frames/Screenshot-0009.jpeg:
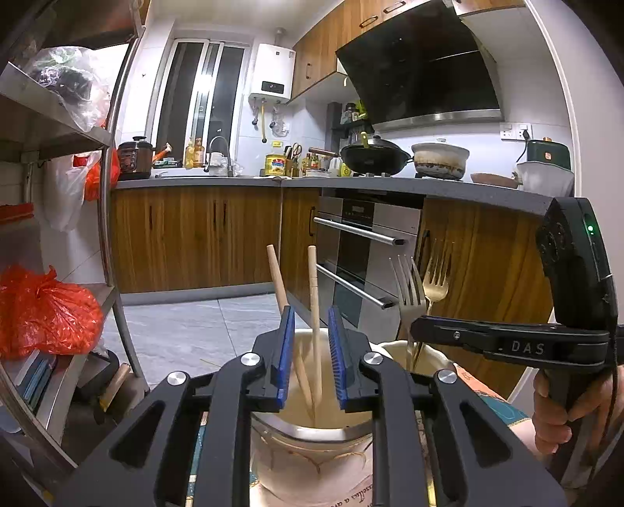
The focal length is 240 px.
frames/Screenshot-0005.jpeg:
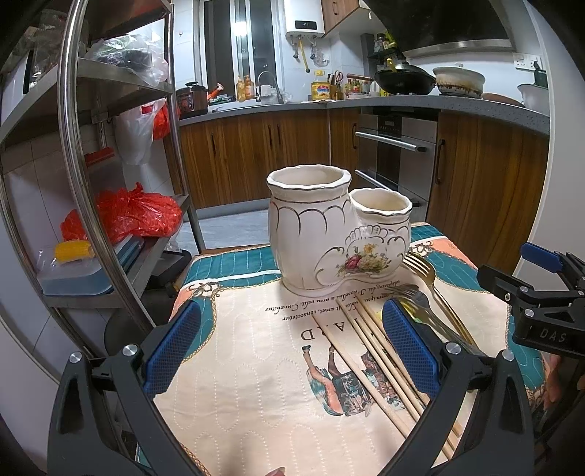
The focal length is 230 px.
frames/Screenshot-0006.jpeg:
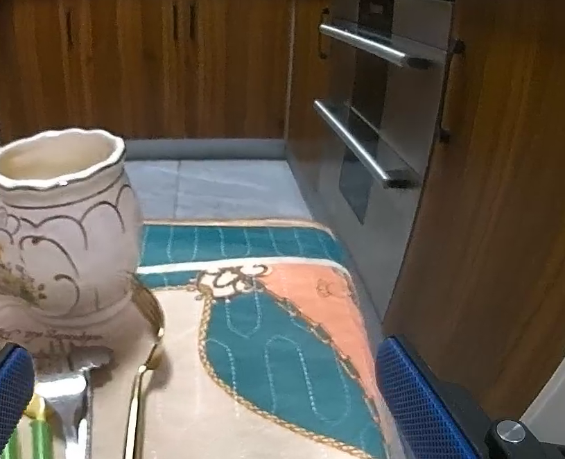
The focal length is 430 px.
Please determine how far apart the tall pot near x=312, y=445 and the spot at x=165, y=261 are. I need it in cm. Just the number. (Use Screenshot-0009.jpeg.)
149.2

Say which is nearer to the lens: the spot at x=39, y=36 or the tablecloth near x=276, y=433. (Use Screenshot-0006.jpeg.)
tablecloth near x=276, y=433

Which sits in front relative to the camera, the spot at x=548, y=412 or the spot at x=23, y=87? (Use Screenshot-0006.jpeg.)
spot at x=548, y=412

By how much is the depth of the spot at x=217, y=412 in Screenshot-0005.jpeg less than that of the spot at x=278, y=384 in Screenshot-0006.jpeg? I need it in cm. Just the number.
7.4

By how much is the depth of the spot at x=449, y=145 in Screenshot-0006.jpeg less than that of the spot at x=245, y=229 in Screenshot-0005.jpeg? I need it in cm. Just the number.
92.1

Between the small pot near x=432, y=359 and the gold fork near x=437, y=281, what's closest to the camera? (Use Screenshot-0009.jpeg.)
small pot

